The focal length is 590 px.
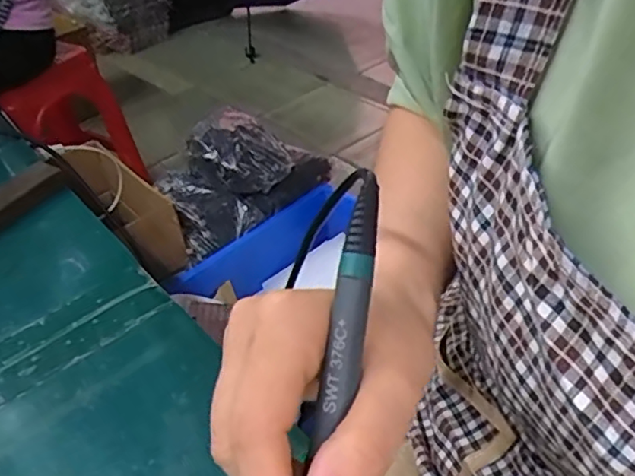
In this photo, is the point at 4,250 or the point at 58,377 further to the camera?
the point at 4,250

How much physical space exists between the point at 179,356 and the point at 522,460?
191mm

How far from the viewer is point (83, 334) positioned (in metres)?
0.35

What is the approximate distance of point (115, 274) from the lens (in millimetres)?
387

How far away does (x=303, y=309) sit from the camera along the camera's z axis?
0.20 metres

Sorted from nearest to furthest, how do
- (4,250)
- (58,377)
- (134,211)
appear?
(58,377), (4,250), (134,211)

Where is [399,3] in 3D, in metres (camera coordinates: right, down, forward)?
(0.043, -0.123, 0.311)

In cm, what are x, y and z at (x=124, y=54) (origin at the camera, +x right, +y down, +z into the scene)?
(-85.1, -80.9, 254.4)

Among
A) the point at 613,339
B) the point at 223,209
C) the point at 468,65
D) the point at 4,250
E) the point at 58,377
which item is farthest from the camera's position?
the point at 223,209

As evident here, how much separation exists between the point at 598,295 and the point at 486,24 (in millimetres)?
99

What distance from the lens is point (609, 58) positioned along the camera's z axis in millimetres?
177

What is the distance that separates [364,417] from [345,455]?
1.3cm

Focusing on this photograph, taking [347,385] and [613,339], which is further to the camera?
[347,385]

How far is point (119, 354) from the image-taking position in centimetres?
33.5

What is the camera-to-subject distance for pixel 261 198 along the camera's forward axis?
1214 mm

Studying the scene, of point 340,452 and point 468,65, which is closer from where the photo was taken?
point 340,452

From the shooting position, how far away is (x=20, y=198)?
17.28 inches

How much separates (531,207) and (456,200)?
6.3cm

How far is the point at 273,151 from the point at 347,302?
1025 mm

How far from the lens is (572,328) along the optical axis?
0.18 m

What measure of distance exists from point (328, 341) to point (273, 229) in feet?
3.34

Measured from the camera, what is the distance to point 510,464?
12.69 inches

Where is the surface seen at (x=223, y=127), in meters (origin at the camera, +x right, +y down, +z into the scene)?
(-0.196, -0.231, 1.220)
